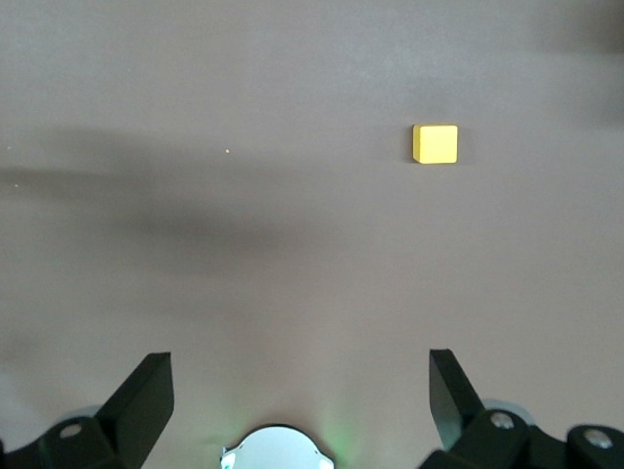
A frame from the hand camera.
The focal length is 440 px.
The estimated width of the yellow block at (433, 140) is 2 inches.
